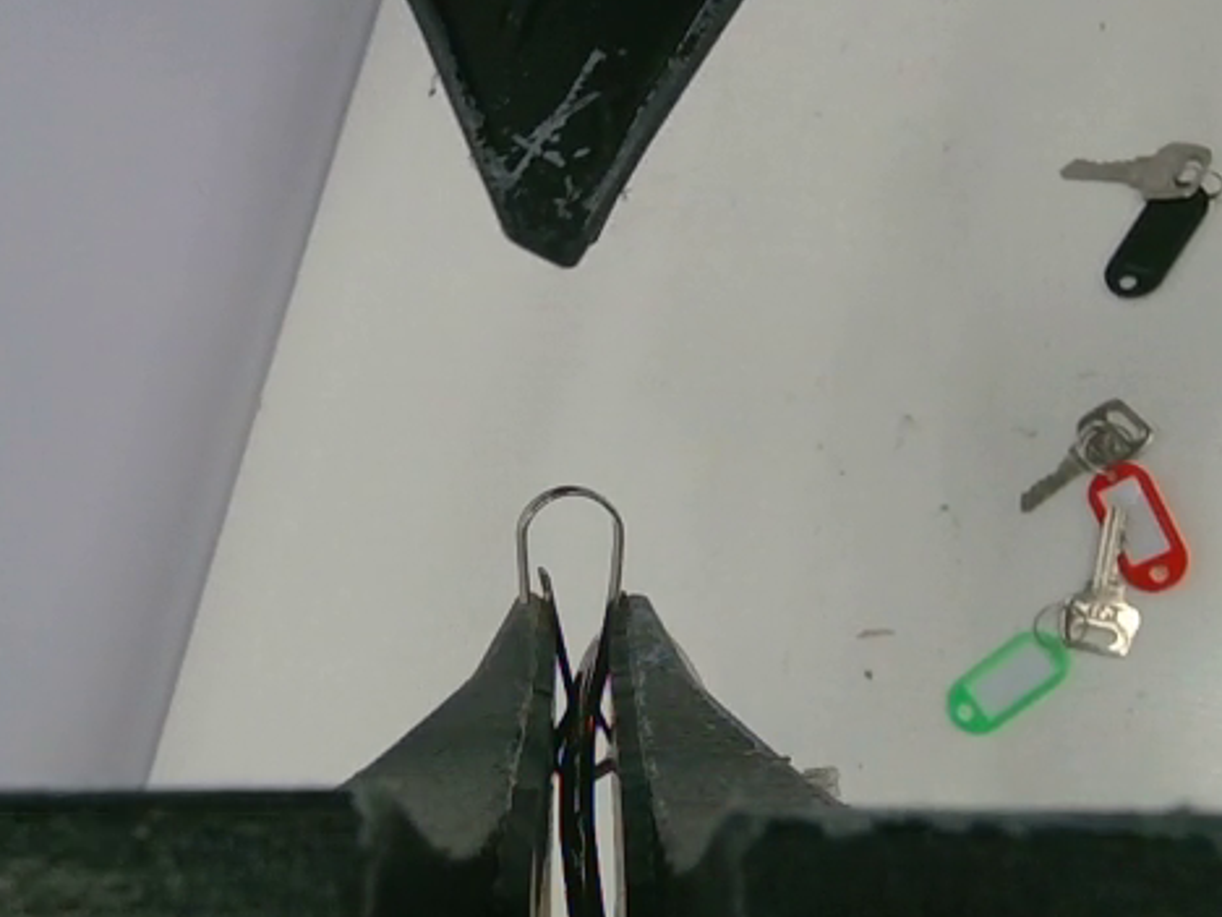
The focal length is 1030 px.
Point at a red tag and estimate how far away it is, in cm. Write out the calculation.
Position in the image: (1155, 552)
Opposite edges: (1108, 468), (1169, 590)
Span in pixels = √((1169 − 1108)² + (590 − 468)²) = 136 px
Actual span ≈ 4.8 cm
Distance = focal length × actual span ÷ span in pixels = 1030 × 4.8 ÷ 136 = 36.4 cm
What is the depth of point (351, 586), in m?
0.603
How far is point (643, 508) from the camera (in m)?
0.493
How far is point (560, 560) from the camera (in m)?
0.515
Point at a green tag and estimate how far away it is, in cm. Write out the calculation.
Position in the image: (1027, 664)
Opposite edges: (953, 722), (1058, 644)
Span in pixels = √((1058 − 953)² + (722 − 644)²) = 131 px
Actual span ≈ 4.7 cm
Distance = focal length × actual span ÷ span in pixels = 1030 × 4.7 ÷ 131 = 37.0 cm
